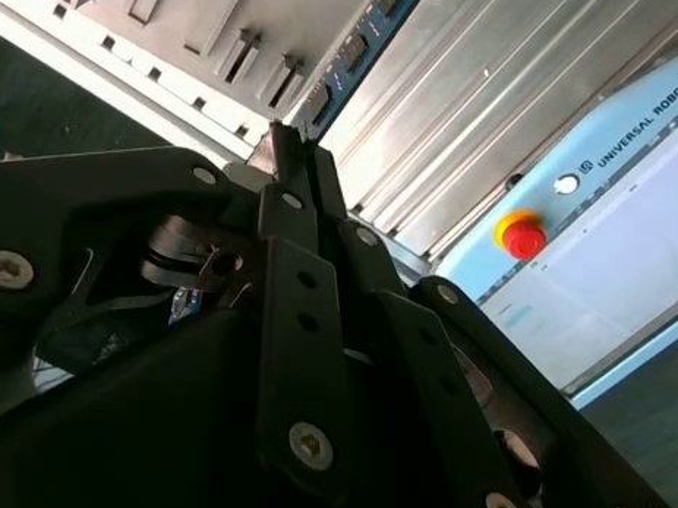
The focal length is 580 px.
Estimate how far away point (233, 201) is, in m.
0.123
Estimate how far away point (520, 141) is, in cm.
45.1
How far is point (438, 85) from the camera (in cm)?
43.1
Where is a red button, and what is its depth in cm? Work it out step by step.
Location: (523, 239)
Endpoints: (509, 253), (538, 224)
Span in pixels = sqrt((538 - 509)**2 + (253 - 224)**2) = 41 px
Actual span ~ 3.0 cm
Distance from the camera = focal length * actual span / span in pixels = 580 * 3.0 / 41 = 42.4 cm
